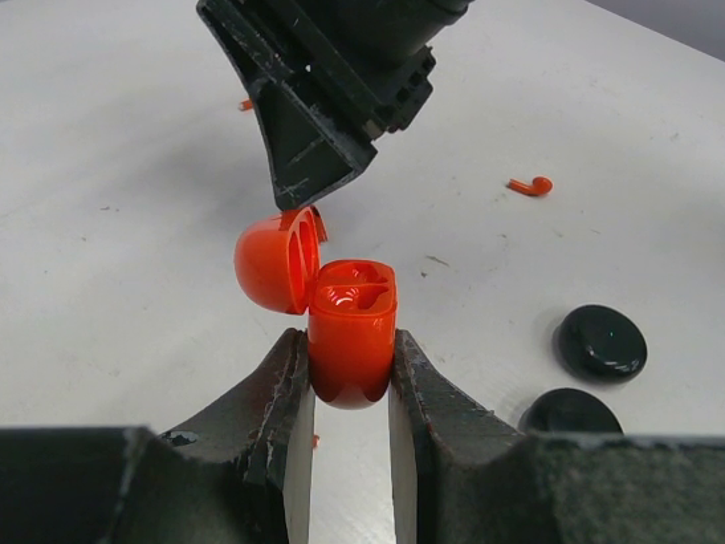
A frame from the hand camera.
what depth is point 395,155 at 15.9 in
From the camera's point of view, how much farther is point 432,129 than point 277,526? 14.3 in
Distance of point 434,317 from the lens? 12.3 in
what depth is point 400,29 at 8.5 in
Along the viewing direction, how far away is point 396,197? 14.8 in
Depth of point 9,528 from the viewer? 1.2 in
